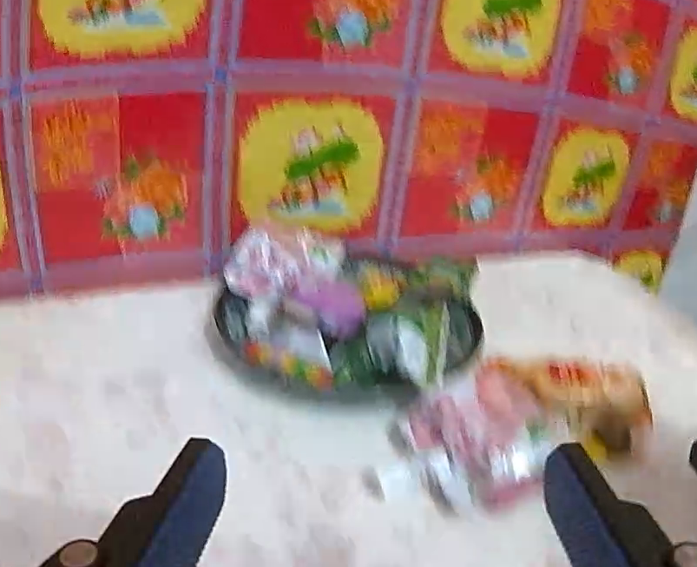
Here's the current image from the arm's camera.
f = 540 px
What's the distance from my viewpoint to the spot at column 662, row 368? 13.8in
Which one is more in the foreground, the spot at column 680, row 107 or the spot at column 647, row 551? the spot at column 647, row 551
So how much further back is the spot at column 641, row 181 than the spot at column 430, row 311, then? 9.1in
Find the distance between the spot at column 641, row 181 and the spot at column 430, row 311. 15.5in
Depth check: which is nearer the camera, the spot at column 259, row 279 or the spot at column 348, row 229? the spot at column 259, row 279
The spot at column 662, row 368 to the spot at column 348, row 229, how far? 11.0in
